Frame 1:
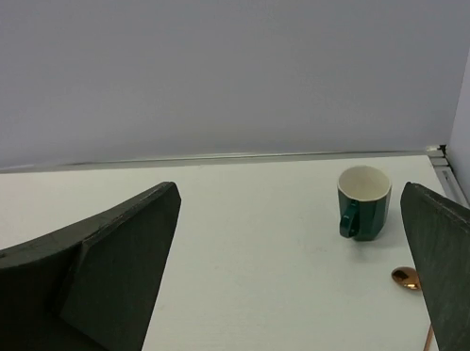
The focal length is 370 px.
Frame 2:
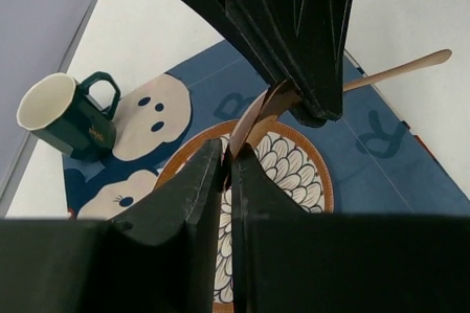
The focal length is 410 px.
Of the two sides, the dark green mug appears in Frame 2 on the left.
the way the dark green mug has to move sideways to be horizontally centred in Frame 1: left.
